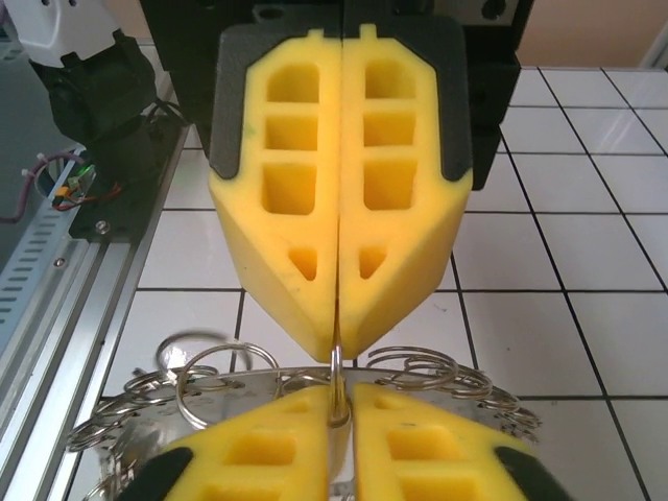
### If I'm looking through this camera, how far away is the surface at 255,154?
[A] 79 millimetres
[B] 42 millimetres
A

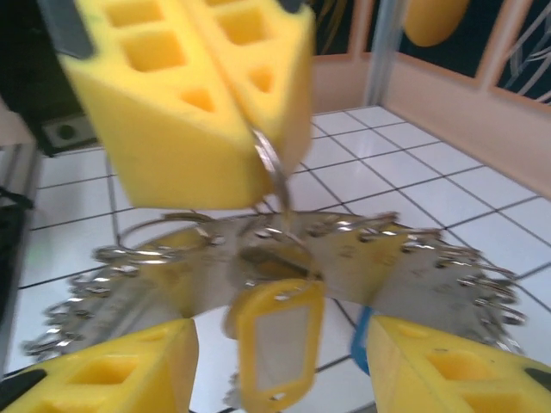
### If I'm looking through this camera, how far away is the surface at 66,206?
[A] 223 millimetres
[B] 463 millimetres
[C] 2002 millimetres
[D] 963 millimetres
B

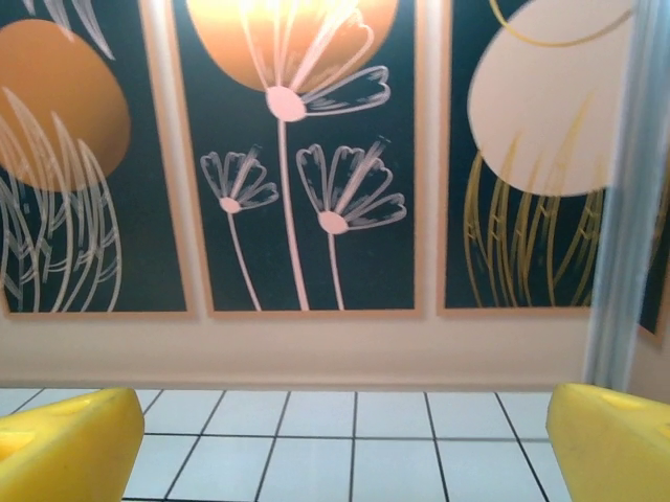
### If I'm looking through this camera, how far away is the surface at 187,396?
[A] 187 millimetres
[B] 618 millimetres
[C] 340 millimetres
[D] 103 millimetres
B

